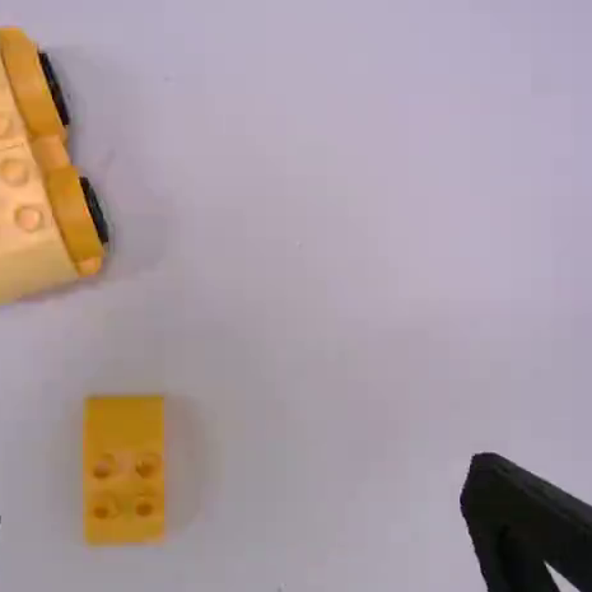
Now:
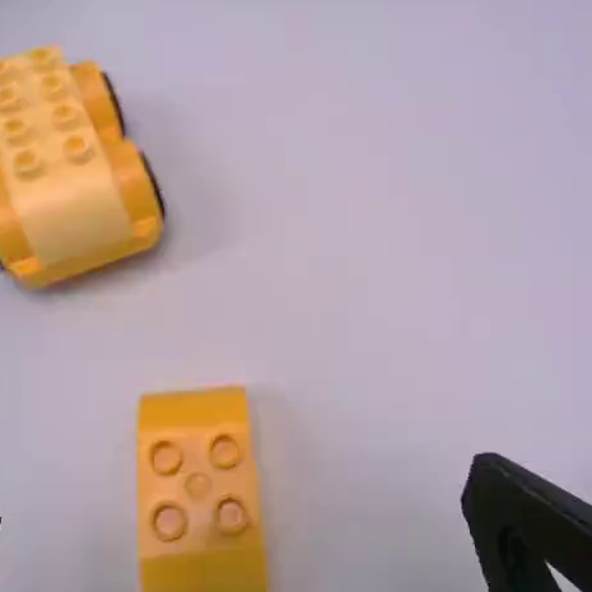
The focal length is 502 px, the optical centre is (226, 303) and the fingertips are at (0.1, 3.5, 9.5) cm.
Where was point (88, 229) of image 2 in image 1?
[35, 275]
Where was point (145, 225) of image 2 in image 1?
[89, 265]
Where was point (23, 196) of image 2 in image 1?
out of view
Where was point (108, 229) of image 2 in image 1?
[54, 273]
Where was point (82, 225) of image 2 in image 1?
[29, 273]
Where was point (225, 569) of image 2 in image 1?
[140, 530]
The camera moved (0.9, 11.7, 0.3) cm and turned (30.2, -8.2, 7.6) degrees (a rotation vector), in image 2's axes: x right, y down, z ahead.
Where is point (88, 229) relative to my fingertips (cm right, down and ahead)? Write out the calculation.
Match in image 1: (35, 275)
Lens distortion: small
Corrected for the turn = (35, 275) rotated by (-30.2, 8.2, -7.6) degrees = (112, 578)
Shift in y = 578 − 229 = 349 px
Pixels from centre = 578 − 303 = 275 px
Depth = (focal length × move down − pixels from centre × move ahead) / shift = (502 × 11.7 − 275 × 0.3) / 349 = (5873.4 − 82.5) / 349 = 5790.9 / 349 = 16.6 cm
Right of the camera = (x − centre x) × depth / focal length = (88 − 226) × 16.6 / 502 = -4.6 cm
Down from the camera = (y − centre y) × depth / focal length = (229 − 303) × 16.6 / 502 = -2.4 cm
From the fingertips = (right, down, depth) − fingertips = (-4.6, -2.4, 16.6) − (0.1, 3.5, 9.5) = (-4.7, -5.9, 7.1) cm
Between the fingers? no
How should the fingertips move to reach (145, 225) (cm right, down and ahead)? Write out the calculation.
Match in image 1: (89, 265)
Lens distortion: small
Corrected for the turn = (89, 265) rotated by (-30.2, 8.2, -7.6) degrees = (169, 559)
Shift in y = 559 − 225 = 334 px
Pixels from centre = 559 − 303 = 256 px
Depth = (focal length × move down − pixels from centre × move ahead) / shift = (502 × 11.7 − 256 × 0.3) / 334 = (5873.4 − 76.8) / 334 = 5796.6 / 334 = 17.4 cm
Right of the camera = (x − centre x) × depth / focal length = (145 − 226) × 17.4 / 502 = -2.8 cm
Down from the camera = (y − centre y) × depth / focal length = (225 − 303) × 17.4 / 502 = -2.7 cm
From the fingertips = (right, down, depth) − fingertips = (-2.8, -2.7, 17.4) − (0.1, 3.5, 9.5) = (-2.9, -6.2, 7.9) cm
Between the fingers? no
